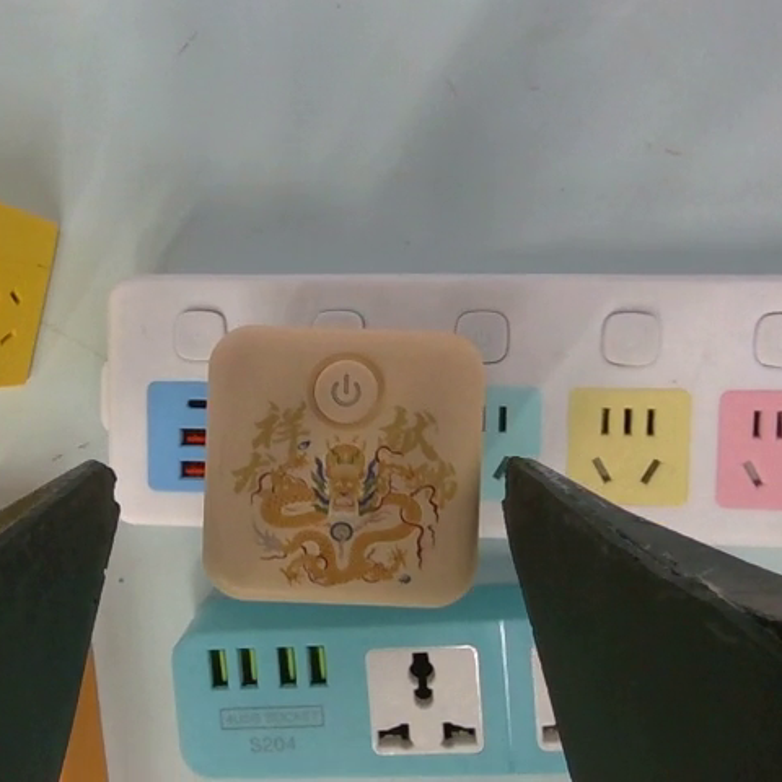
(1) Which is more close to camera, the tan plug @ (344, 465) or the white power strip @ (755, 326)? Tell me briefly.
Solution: Closer: the tan plug
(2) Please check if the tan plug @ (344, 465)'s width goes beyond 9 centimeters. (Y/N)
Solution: N
